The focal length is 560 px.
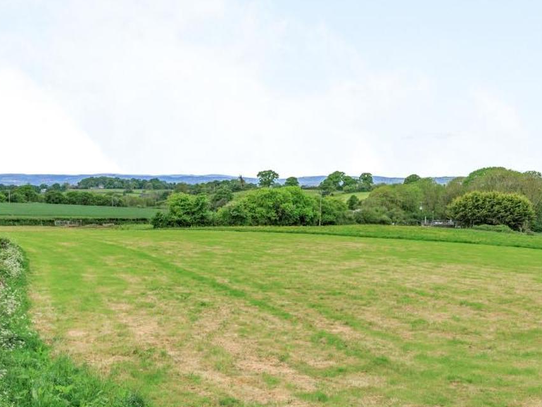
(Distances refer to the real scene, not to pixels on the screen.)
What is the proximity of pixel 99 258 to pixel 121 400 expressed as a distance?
2745 centimetres

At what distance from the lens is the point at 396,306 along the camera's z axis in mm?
19512

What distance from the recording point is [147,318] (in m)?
18.1

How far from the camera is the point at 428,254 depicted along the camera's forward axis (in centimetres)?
3911

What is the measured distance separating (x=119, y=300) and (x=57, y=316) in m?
3.21

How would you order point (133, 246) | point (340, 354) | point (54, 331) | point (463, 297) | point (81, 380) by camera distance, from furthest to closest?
point (133, 246) > point (463, 297) > point (54, 331) > point (340, 354) > point (81, 380)

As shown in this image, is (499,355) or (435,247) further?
(435,247)

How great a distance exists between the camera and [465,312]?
18.2 metres

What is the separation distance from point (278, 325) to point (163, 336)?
10.7ft

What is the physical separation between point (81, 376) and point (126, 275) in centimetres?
1762

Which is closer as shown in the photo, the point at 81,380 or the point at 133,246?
the point at 81,380

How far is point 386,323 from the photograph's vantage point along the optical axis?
16823 mm

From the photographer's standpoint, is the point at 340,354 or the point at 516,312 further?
the point at 516,312

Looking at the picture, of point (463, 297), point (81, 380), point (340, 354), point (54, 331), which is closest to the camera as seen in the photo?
point (81, 380)

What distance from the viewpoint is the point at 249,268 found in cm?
3137

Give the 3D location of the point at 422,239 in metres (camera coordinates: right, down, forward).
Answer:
(14.95, 3.66, 53.22)

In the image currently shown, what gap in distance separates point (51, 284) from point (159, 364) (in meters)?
14.0

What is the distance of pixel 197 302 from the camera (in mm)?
21037

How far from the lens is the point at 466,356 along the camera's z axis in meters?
12.7

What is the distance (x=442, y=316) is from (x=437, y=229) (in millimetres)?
45474

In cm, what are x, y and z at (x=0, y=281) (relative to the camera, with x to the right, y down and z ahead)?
(-958, 300, 2330)

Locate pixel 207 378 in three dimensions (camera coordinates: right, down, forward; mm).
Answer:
(-1168, 3537, 11670)

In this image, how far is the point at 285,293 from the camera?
22.8 metres
